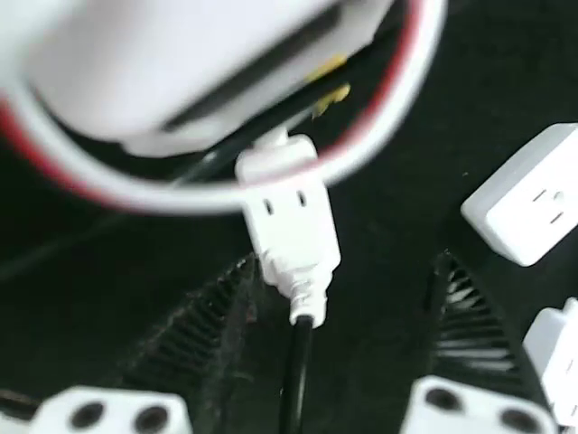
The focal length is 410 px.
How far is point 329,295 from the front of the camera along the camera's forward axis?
17.4cm

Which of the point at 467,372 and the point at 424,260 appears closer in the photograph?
the point at 467,372

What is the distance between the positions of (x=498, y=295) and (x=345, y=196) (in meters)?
0.09

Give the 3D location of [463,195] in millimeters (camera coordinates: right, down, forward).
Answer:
(71, -6, 164)

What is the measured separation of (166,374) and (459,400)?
5.7 cm

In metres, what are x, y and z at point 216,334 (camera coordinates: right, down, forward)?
(-0.017, 0.030, 0.100)

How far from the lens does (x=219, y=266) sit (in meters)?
0.16

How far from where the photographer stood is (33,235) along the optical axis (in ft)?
0.50

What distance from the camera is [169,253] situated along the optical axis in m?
0.16

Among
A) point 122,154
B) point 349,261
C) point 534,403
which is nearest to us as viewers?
point 534,403

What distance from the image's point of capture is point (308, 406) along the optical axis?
0.19 metres

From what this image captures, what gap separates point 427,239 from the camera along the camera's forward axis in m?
0.17

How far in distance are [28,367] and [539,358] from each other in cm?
21.9

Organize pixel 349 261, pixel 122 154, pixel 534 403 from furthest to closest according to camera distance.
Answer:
1. pixel 349 261
2. pixel 122 154
3. pixel 534 403

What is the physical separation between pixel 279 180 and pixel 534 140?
10.0cm

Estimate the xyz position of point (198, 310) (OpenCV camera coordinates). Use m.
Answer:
(-0.022, 0.025, 0.104)

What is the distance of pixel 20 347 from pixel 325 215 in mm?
136

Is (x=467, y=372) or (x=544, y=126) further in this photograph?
(x=544, y=126)

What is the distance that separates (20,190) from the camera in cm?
14.7

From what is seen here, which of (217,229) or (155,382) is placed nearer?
(155,382)

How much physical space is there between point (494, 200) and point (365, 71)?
65 millimetres

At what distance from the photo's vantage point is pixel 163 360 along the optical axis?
8.9 centimetres

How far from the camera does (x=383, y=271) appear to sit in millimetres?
172
